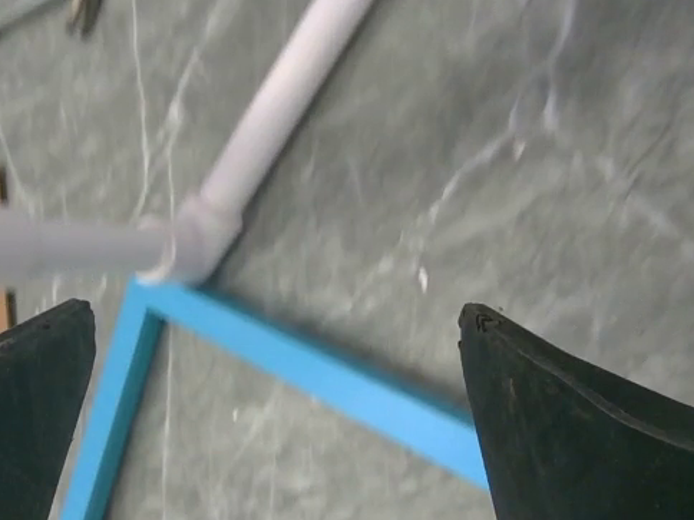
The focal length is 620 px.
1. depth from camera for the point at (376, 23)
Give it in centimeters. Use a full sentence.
The point at (376, 23) has a depth from the camera of 31.3 centimeters.
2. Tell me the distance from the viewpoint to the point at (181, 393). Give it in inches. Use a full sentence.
From the viewpoint of this photo, the point at (181, 393) is 14.1 inches away.
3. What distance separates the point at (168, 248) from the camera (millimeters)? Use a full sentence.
The distance between the lens and the point at (168, 248) is 306 millimeters.
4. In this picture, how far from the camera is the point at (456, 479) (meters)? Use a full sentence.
The distance between the lens and the point at (456, 479) is 0.284 meters.
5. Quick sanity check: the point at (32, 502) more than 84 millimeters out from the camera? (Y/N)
Y
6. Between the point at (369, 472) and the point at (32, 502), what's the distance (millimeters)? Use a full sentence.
The Euclidean distance from the point at (369, 472) to the point at (32, 502) measures 210 millimeters.
